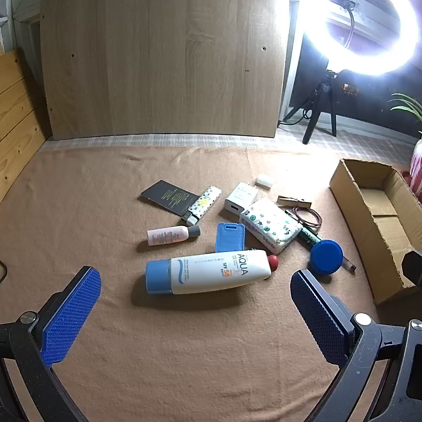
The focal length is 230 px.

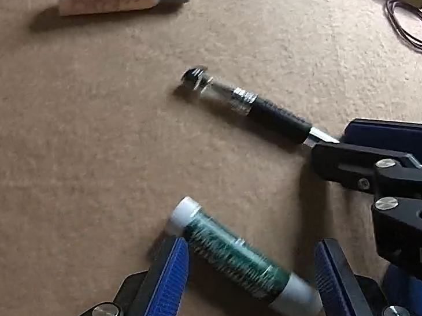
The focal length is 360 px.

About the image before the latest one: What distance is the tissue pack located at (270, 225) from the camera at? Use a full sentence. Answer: The picture puts the tissue pack located at (270, 225) at a depth of 296mm.
